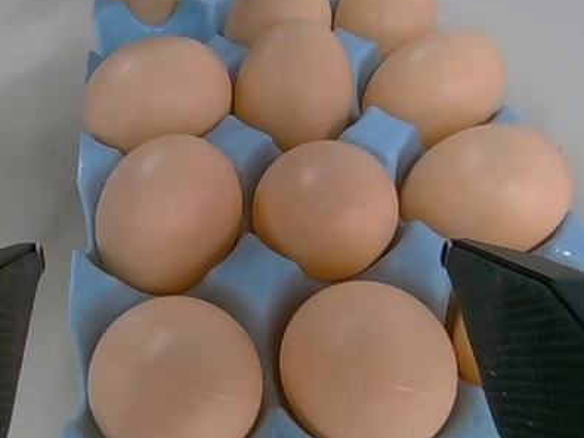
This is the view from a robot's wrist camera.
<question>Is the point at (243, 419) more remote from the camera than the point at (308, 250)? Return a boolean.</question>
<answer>False</answer>
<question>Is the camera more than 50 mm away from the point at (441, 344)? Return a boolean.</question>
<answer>True</answer>
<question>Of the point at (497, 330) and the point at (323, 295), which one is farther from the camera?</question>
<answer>point at (323, 295)</answer>
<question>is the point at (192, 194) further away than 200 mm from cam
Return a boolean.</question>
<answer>False</answer>
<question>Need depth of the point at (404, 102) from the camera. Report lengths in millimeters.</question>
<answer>190</answer>
